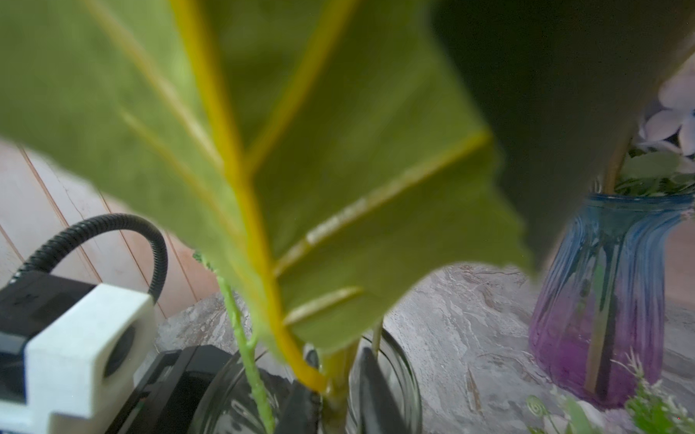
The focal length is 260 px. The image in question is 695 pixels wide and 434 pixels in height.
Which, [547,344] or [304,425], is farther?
[547,344]

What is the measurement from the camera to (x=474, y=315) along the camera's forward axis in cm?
41.3

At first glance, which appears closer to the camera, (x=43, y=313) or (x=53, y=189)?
(x=43, y=313)

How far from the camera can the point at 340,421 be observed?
7.0cm

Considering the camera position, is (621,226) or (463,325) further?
(463,325)

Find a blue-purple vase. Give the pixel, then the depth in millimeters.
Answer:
(603, 309), 267 millimeters

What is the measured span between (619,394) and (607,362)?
3.0 centimetres

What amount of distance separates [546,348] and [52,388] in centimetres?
42.8

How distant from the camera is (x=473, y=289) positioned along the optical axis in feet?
1.523

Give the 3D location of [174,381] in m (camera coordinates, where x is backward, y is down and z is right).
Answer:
(-0.144, 0.087, -0.098)

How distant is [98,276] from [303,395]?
0.667 m

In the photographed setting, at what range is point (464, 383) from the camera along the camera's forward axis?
1.059 feet

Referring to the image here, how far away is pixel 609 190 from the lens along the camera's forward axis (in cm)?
21.4

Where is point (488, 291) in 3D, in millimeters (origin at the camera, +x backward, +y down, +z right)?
(-453, 120, 243)

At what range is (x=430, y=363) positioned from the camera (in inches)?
13.93

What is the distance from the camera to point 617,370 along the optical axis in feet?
0.868

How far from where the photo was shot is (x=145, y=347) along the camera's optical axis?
10.4 centimetres

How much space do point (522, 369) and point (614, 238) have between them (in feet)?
0.609

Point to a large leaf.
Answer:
(306, 168)
